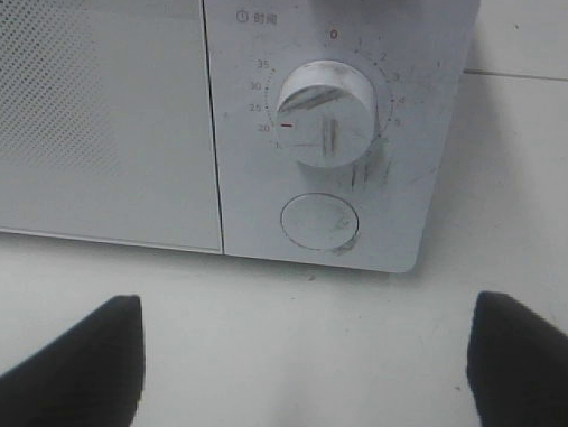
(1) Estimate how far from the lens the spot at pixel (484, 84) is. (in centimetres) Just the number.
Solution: 44.9
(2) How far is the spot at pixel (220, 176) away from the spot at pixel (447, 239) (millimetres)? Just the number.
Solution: 143
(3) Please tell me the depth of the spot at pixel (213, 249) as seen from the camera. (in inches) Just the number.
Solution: 10.9
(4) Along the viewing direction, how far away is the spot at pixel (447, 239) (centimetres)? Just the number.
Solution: 31.5
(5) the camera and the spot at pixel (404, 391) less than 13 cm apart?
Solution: no
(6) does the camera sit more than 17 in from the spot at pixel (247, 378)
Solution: no
